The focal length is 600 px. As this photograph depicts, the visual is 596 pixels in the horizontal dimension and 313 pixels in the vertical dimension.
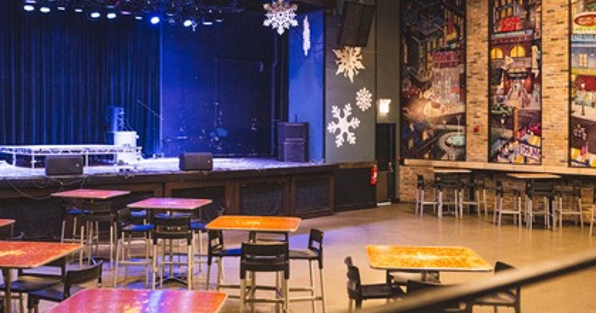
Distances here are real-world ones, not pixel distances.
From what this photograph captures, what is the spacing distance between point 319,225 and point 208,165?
219cm

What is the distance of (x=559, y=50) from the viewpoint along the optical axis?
10.7m

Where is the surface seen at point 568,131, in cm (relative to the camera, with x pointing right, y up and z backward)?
(464, 44, -1070)

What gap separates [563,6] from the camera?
10647 millimetres

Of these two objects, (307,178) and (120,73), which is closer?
(307,178)

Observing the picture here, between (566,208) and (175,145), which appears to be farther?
(175,145)

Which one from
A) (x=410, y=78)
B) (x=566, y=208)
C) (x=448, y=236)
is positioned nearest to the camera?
(x=448, y=236)

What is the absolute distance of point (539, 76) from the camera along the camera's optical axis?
11028 mm

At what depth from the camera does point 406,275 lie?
527cm

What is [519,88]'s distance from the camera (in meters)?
11.3

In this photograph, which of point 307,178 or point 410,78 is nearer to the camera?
point 307,178

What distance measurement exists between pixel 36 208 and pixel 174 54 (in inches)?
251

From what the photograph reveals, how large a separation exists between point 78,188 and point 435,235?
5271mm

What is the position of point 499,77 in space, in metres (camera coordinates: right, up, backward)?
(3.80, 1.51, -11.62)

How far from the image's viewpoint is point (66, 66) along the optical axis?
41.6 feet

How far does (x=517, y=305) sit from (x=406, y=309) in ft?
8.23

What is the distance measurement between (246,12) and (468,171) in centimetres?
582

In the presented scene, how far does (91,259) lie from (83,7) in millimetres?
6340

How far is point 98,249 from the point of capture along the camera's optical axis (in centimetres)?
797

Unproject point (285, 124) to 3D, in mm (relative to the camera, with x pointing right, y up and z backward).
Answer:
(-254, 610, -11341)

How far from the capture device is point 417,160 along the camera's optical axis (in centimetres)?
1285

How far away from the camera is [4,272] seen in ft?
12.5

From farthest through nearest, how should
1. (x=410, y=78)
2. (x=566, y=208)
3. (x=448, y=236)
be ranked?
1. (x=410, y=78)
2. (x=566, y=208)
3. (x=448, y=236)
